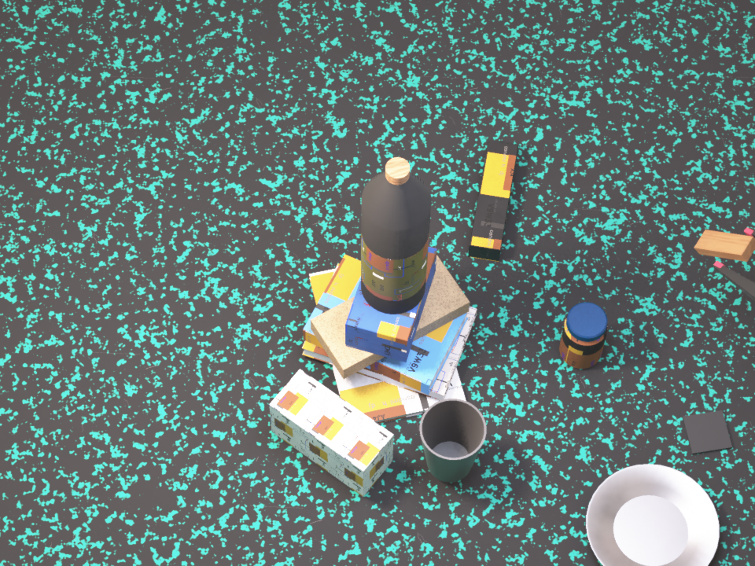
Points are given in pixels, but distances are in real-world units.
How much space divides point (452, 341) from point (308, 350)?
8.00 inches

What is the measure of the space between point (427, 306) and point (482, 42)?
1.720 ft

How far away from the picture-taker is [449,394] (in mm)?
2856

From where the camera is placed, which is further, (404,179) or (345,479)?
(345,479)

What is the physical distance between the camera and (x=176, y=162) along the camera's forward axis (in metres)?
3.041

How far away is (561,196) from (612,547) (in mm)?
555

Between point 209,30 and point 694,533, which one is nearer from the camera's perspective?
point 694,533

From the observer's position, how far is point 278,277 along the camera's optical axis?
2952 mm

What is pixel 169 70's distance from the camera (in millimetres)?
3117

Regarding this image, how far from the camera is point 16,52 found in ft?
10.266

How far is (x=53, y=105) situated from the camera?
3.085 meters

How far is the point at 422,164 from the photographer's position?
3044mm

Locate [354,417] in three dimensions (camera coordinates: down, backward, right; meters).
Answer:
(0.182, -2.749, -0.031)

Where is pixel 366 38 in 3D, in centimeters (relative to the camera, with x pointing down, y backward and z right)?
(-37.8, -314.8, -1.8)

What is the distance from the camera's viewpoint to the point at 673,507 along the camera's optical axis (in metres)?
2.789

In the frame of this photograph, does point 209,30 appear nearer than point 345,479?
No

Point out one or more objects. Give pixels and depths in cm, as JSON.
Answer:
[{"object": "jar", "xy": [583, 336], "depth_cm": 280.2}, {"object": "bottle", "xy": [395, 239], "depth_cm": 255.7}]

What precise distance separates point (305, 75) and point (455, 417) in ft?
2.110
